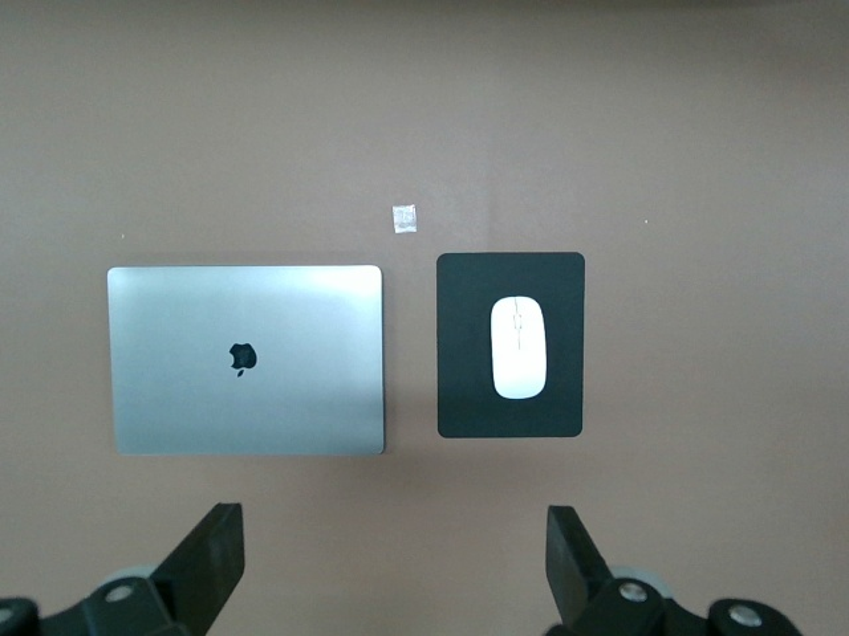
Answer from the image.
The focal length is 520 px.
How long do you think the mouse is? 11.2 cm end to end.
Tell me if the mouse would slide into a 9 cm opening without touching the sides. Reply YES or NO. YES
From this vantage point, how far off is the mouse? It's about 57.0 cm away.
